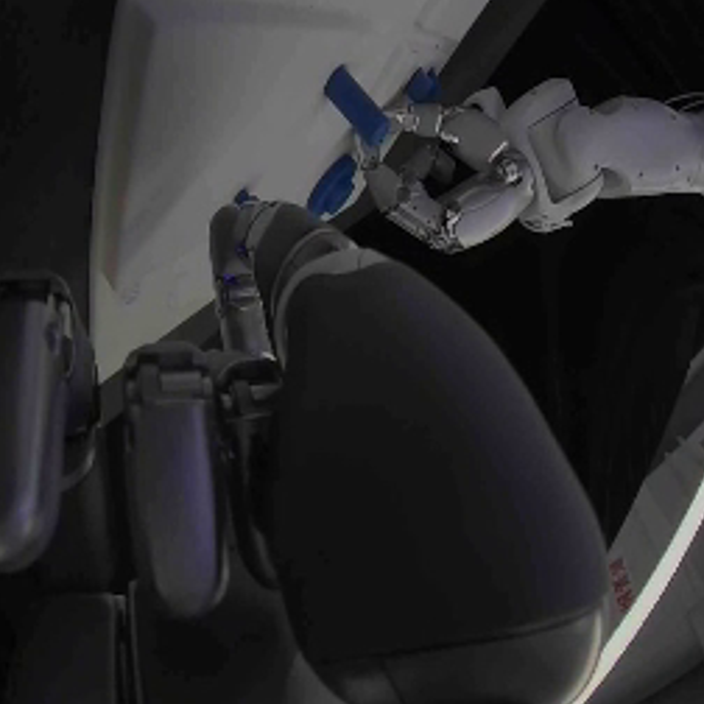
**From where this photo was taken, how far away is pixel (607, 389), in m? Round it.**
0.93 m

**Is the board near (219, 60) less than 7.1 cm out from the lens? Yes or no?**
No

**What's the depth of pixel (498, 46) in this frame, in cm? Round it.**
50 cm

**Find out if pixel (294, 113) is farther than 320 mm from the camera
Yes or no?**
No

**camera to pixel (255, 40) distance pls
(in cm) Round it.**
11 cm

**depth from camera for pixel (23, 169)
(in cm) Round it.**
8 cm

